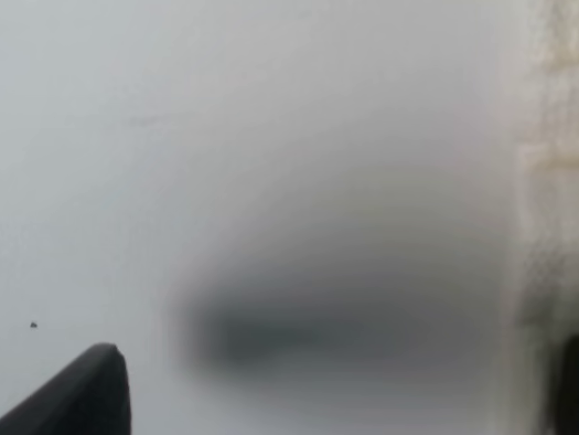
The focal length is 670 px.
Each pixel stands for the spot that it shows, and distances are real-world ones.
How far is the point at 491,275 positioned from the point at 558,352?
1.8cm

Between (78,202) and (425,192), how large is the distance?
0.064 metres

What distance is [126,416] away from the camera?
0.122 metres

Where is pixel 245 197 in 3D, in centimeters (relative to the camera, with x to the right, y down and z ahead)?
(-0.8, -0.4, 11.9)

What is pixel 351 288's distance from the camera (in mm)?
123

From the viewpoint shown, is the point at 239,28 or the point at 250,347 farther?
the point at 250,347

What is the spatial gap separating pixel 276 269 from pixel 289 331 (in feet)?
0.046

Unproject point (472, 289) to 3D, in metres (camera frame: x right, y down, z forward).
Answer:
(0.033, 0.013, 0.118)

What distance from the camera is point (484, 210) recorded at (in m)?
0.111

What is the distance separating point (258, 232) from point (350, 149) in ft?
0.077

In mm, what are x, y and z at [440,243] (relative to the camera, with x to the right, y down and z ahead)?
(26, 5, 115)

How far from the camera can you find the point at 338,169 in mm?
113

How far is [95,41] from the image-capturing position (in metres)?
0.112

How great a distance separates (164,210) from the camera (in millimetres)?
123

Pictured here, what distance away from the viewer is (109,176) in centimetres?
12.3

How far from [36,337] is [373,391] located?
70 mm

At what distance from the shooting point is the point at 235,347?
13.4 centimetres

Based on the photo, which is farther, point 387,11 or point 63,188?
point 63,188

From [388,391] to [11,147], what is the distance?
0.276 feet

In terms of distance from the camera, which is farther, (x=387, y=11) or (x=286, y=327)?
(x=286, y=327)

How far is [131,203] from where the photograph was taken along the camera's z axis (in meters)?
0.124
